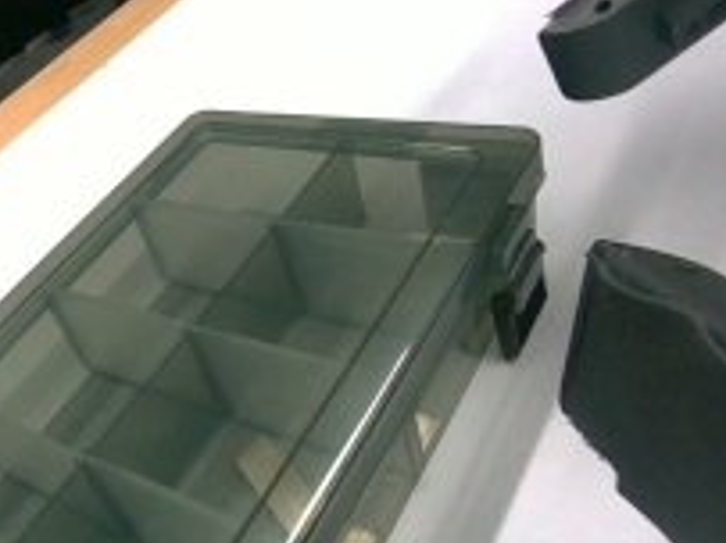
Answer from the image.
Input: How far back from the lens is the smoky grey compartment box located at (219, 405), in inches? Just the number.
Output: 9.1
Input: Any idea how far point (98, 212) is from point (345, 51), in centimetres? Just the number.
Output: 19.9
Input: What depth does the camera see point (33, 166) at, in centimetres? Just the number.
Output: 39.9
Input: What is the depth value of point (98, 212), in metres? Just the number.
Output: 0.265
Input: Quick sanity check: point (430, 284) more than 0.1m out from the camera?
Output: yes
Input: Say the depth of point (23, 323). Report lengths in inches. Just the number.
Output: 9.2
